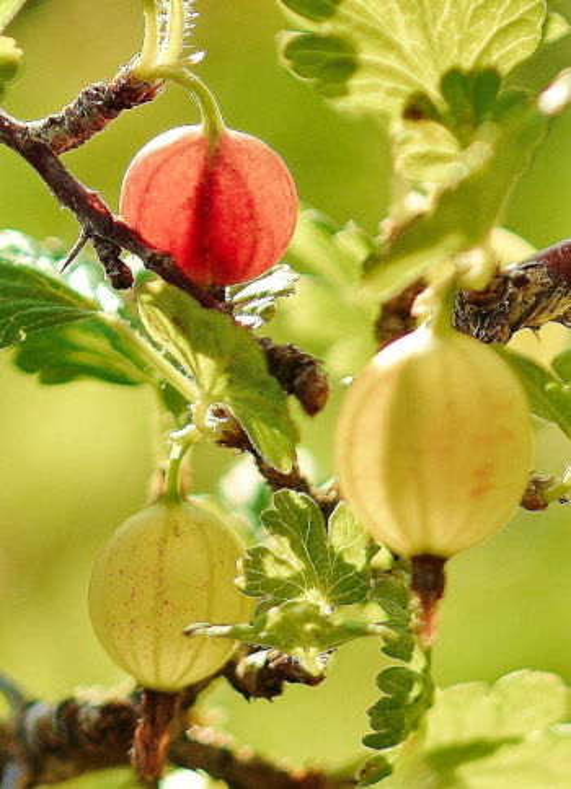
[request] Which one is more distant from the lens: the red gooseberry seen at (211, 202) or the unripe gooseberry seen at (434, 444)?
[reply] the red gooseberry
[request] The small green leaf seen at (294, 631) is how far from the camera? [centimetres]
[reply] 16.4 cm
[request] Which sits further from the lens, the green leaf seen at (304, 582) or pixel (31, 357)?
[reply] pixel (31, 357)
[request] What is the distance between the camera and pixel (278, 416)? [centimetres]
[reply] 16.3 cm
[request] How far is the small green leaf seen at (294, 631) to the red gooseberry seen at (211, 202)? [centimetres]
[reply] 3.8 cm
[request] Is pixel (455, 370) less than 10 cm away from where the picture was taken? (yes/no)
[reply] no
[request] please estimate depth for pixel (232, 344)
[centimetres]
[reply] 16.4 cm
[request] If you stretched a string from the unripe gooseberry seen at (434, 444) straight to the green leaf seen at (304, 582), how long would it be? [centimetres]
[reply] 3.2 cm
